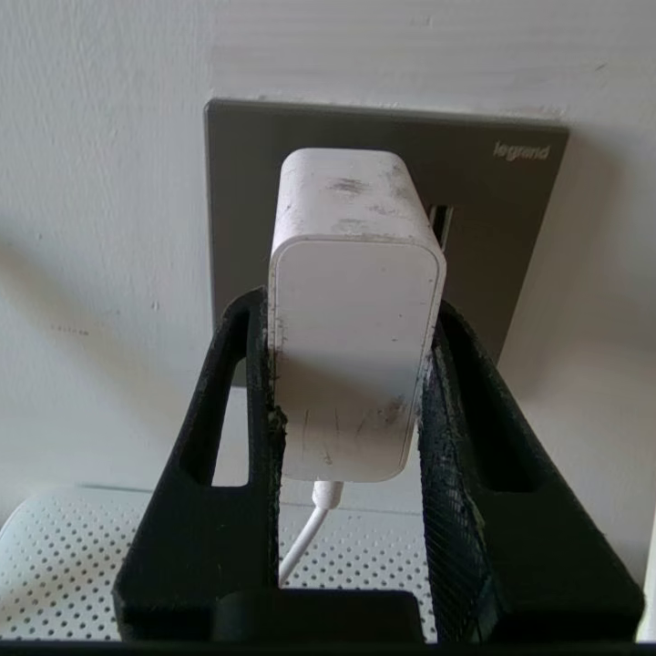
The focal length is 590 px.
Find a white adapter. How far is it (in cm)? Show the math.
Pixel: (355, 320)
Endpoints: (267, 326), (432, 339)
Span in the image = √((432 - 267)² + (339 - 326)²) = 166 px
Real span ≈ 2.9 cm
Depth = focal length · real span / span in the image = 590 · 2.9 / 166 = 10.3 cm
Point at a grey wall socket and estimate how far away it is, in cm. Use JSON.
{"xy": [507, 210], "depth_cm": 14.8}
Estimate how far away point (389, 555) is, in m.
0.219
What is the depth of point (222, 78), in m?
0.145
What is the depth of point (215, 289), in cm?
16.4
